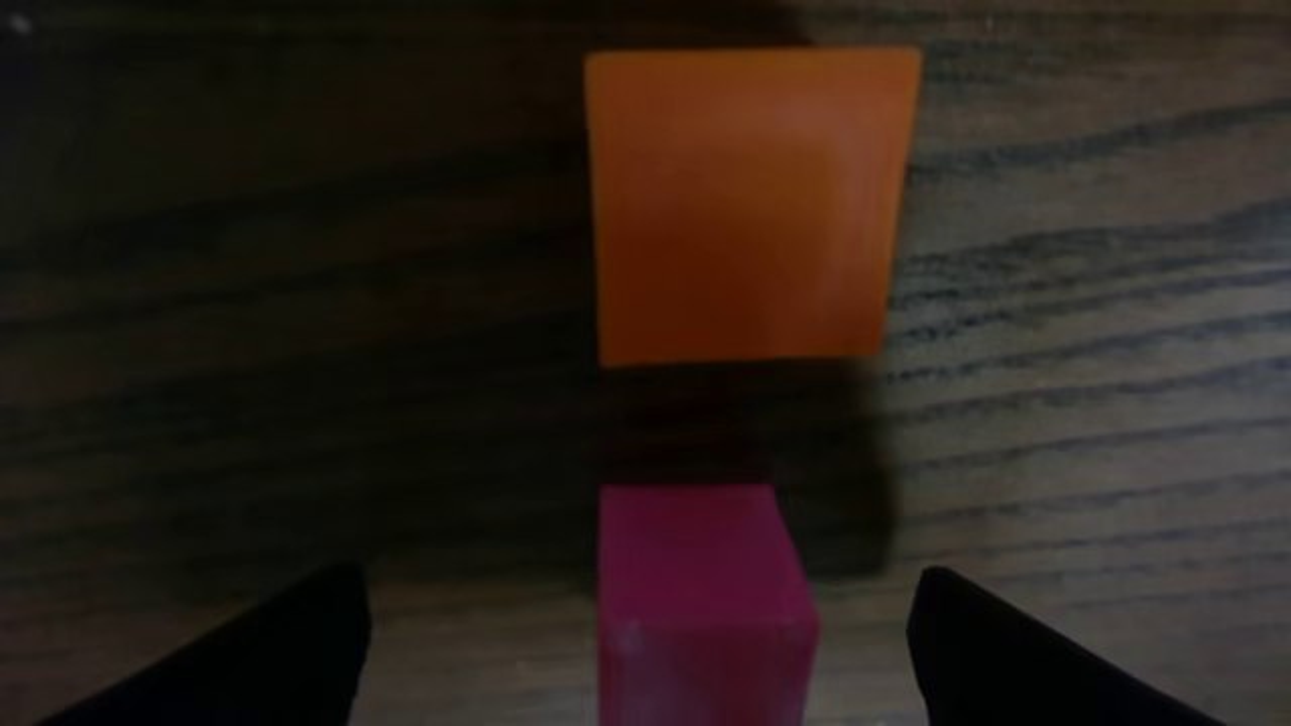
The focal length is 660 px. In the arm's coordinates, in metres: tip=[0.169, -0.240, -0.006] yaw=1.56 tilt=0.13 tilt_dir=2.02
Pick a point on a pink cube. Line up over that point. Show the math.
Pink cube: at (711, 624)
Where the gripper would land: (630, 574)
Offset right in the image ≈ 0.008 m
Offset up in the image ≈ 0.017 m (measured parallel to the ground, though from here the point appears below the landing spot)
Image right, in the arm's axes = (cos(yaw), sin(yaw)) = (cos(1.56), sin(1.56)) = (0.011, 1.000)
Image up, in the arm's axes = (-sin(yaw), cos(yaw)) = (-1.000, 0.011)
Move = offset right · image right + offset up · image up = 0.008 · (0.011, 1.000) + 0.017 · (-1.000, 0.011) = (-0.017, 0.008) m
Target = tip + move = (0.169, -0.240) + (-0.017, 0.008) = (0.152, -0.232) m
Length of the move = √((-0.017)² + 0.008²) = 0.019 m
Already lined up (within 0.02 m)? 0.019 < 0.02, so yes
